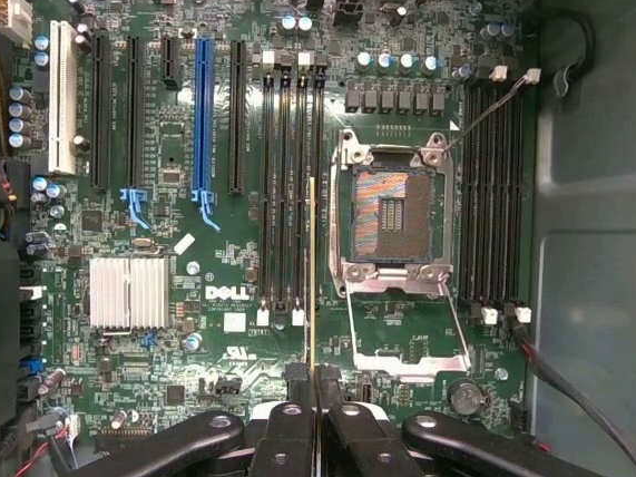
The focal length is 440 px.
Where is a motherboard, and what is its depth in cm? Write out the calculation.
Location: (266, 195)
Edge pixels: (31, 210), (531, 210)
Apparent span = 531 − 31 = 500 px
True span ≈ 31.1 cm
Distance from the camera = focal length × true span / apparent span = 440 × 31.1 / 500 = 27.4 cm
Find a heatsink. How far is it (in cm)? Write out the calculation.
Location: (128, 286)
Edge pixels: (90, 296), (167, 296)
Apparent span = 167 − 90 = 77 px
True span ≈ 4.6 cm
Distance from the camera = focal length × true span / apparent span = 440 × 4.6 / 77 = 26.3 cm
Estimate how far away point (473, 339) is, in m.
0.279
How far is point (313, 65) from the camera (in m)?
0.255
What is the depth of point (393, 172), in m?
0.271
